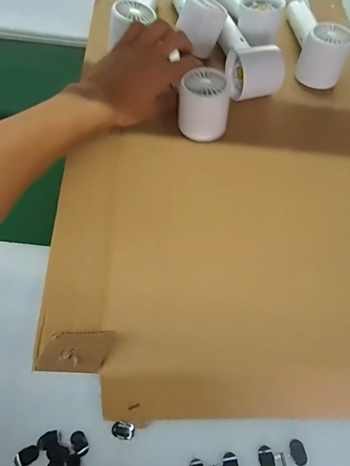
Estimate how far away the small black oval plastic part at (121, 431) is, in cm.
29.9
